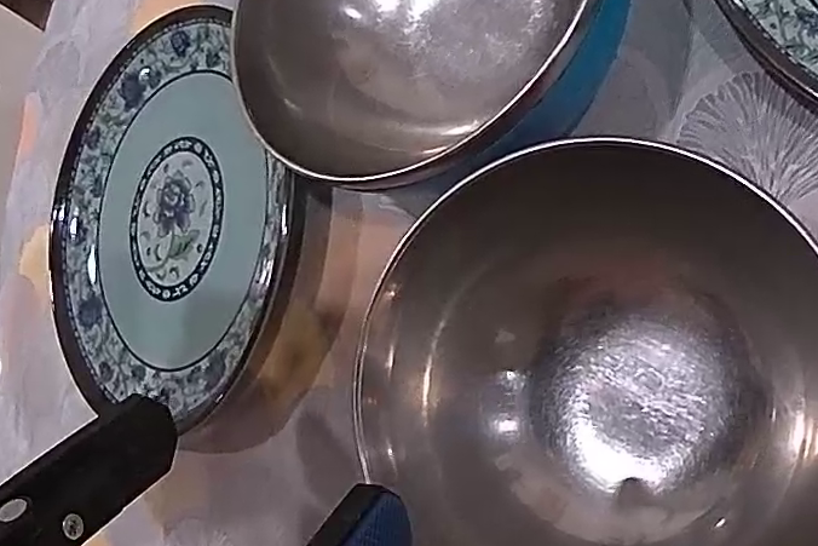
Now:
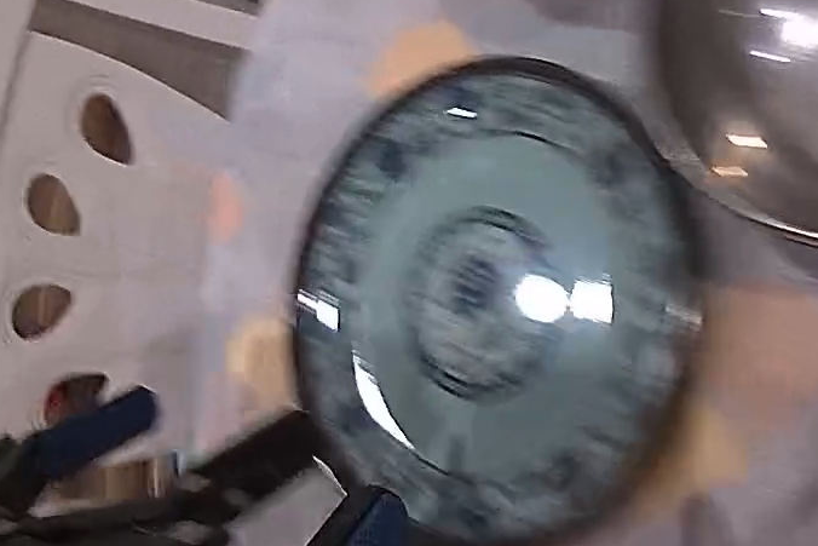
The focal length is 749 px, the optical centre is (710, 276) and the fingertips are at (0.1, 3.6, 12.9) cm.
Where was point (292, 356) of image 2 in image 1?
[50, 257]
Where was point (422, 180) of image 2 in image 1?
[150, 111]
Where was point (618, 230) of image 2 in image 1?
[263, 159]
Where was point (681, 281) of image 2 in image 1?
[291, 206]
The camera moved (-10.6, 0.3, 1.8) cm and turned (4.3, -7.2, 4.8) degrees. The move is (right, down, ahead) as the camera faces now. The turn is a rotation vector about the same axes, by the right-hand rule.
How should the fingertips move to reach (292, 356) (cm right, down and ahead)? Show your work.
In image 1: (50, 257)
Lens distortion: too large to triangulate
Depth by eye ≈ 27.3 cm
Right of the camera ≈ -17.2 cm
Down from the camera ≈ 3.3 cm
Offset = (right, down, depth) - fingertips = (-17.2, 3.3, 27.3) - (0.1, 3.6, 12.9) = (-17.3, -0.3, 14.4) cm
If I closed now, would that point be between the fingertips? no
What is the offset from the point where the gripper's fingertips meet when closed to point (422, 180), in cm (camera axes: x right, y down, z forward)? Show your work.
In image 1: (150, 111)
Lens distortion: too large to triangulate
Depth by eye ≈ 27.1 cm
Right of the camera ≈ -11.0 cm
Down from the camera ≈ -3.7 cm
Offset = (right, down, depth) - fingertips = (-11.0, -3.7, 27.1) - (0.1, 3.6, 12.9) = (-11.1, -7.3, 14.2) cm
If I closed now, would that point be between the fingertips? no
